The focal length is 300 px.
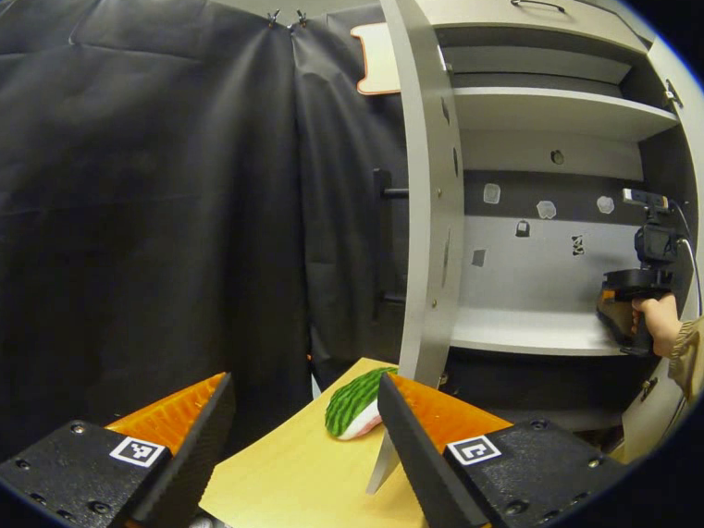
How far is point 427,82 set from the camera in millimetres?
201

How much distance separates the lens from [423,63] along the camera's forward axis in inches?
7.68

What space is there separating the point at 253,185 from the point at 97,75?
473mm

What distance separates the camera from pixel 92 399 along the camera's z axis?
0.334 m

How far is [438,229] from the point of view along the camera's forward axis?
0.220 meters

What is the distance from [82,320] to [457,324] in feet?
2.189

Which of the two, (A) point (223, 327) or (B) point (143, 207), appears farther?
(A) point (223, 327)

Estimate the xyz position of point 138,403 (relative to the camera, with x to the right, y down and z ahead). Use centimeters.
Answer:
(-40.9, 33.3, 41.5)

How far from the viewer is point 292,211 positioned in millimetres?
784

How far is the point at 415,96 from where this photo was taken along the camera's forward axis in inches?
6.86

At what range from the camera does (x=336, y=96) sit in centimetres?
71.4

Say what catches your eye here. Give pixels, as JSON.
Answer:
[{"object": "wooden table", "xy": [307, 485]}, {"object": "drawer", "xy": [519, 9]}]

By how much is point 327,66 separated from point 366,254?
0.655m

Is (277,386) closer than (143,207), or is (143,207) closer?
(143,207)

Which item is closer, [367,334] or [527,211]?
[527,211]

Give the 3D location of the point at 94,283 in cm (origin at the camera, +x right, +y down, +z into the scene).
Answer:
(-42.4, 4.5, 35.5)

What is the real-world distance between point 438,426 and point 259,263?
0.650 m

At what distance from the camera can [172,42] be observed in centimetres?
38.2
